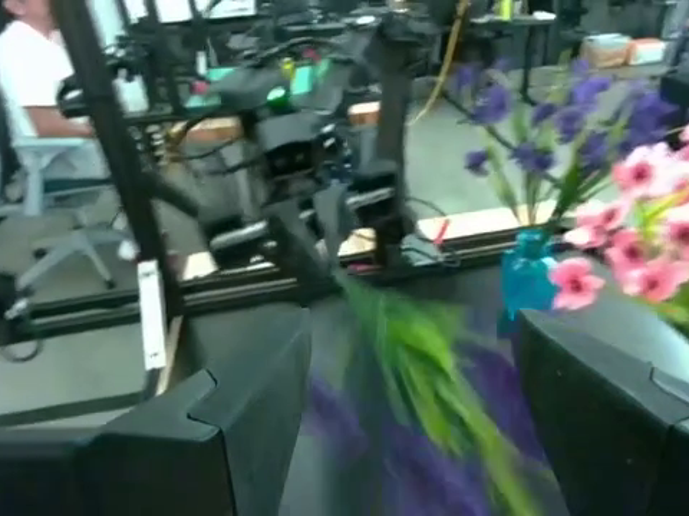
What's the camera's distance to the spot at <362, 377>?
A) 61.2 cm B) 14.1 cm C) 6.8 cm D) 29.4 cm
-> A
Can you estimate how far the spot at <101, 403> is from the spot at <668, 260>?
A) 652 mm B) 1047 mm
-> A
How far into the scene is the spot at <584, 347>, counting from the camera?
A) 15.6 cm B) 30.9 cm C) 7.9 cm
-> C
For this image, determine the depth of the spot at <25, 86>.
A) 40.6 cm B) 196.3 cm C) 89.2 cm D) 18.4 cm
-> B
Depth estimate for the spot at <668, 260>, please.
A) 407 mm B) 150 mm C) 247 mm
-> C
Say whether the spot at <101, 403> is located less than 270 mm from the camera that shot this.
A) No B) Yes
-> A
